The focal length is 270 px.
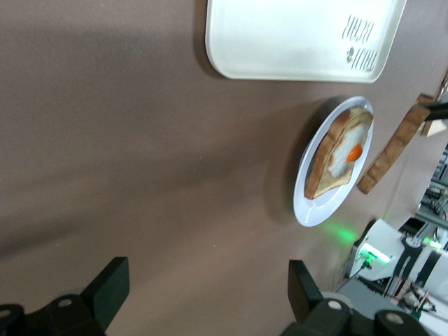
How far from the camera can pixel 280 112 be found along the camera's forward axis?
339mm

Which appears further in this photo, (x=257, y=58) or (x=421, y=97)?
(x=421, y=97)

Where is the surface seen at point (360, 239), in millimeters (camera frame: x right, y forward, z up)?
(412, 830, -211)

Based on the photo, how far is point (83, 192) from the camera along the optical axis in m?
0.214

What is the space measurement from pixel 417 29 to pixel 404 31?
6.0cm

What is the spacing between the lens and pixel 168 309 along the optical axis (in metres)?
0.340

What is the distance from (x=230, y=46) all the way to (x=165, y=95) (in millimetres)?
77

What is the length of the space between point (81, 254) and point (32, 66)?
153mm

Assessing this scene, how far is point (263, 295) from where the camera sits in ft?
1.693

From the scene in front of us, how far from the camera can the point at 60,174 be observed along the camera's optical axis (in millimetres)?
198

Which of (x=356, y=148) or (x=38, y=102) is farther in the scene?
(x=356, y=148)

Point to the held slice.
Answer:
(392, 151)

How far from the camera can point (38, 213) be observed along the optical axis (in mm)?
197

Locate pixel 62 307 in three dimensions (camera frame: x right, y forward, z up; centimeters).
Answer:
(-6.2, 10.1, -5.1)

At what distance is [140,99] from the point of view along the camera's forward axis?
21.6 centimetres

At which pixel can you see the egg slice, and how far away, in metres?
(343,151), 0.392 metres

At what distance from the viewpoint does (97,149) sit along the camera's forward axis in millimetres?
209

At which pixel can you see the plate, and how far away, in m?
(317, 210), 0.458 m

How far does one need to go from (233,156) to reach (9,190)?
0.205 meters

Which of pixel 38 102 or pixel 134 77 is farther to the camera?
pixel 134 77
